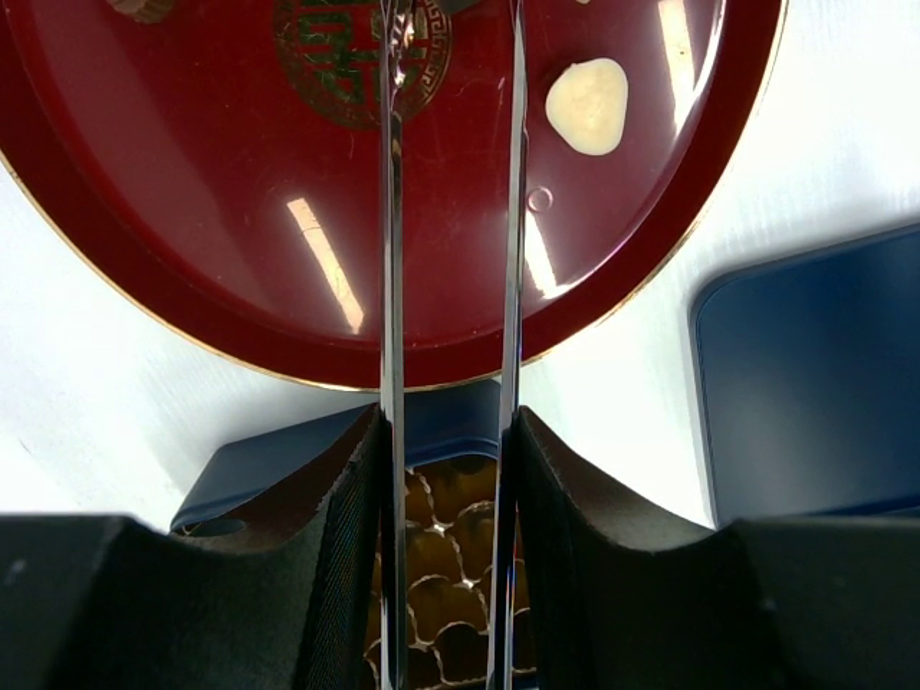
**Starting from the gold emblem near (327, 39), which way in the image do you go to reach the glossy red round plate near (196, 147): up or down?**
Down

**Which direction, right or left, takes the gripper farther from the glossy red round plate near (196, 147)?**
Right

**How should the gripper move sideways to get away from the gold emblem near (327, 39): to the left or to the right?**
Right

